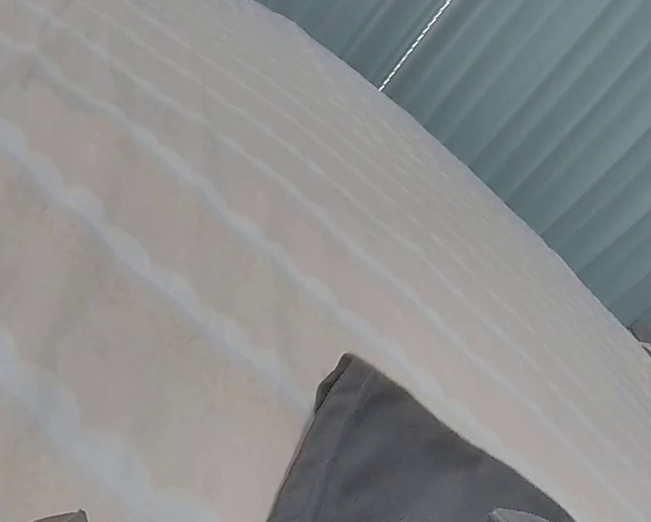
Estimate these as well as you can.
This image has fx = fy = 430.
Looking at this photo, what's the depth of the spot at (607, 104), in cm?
132.4
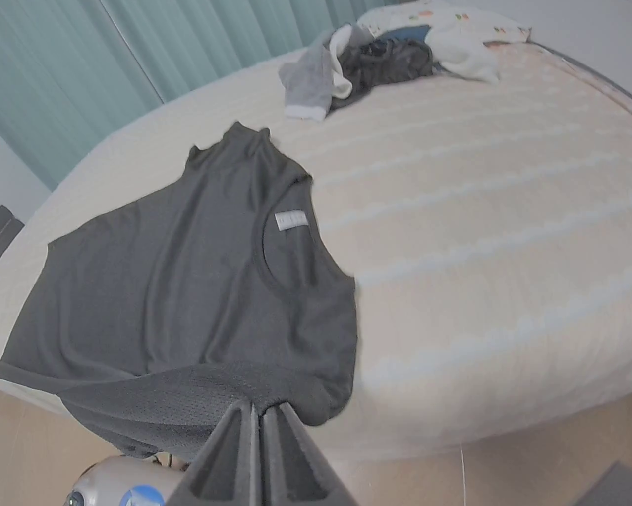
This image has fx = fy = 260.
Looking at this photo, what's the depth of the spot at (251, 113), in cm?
56.4
